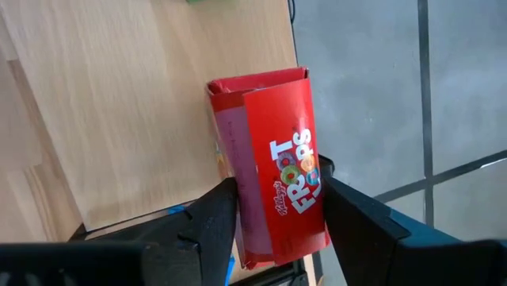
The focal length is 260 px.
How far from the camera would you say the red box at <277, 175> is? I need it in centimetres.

about 9.0 cm

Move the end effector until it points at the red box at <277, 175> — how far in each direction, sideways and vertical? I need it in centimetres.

left: 0.4 cm and up: 1.3 cm

